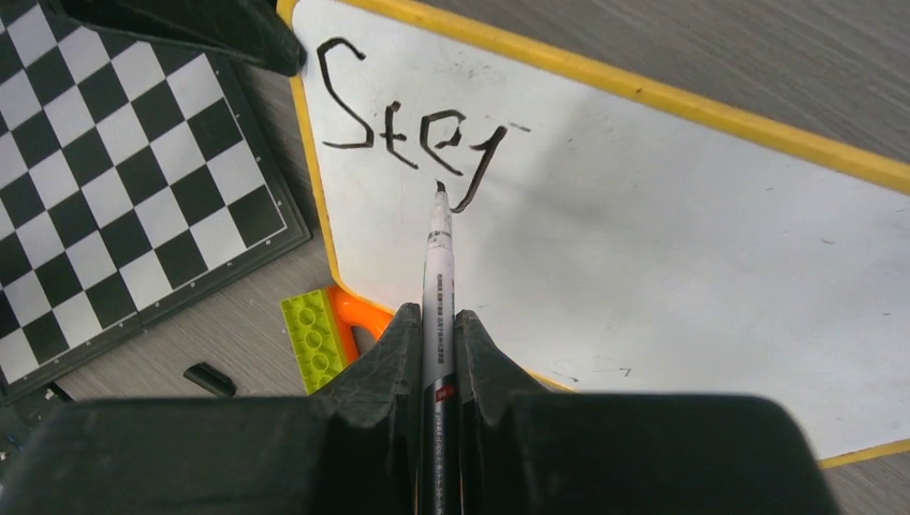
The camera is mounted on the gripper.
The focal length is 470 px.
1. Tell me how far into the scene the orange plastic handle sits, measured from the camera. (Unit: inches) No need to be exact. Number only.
13
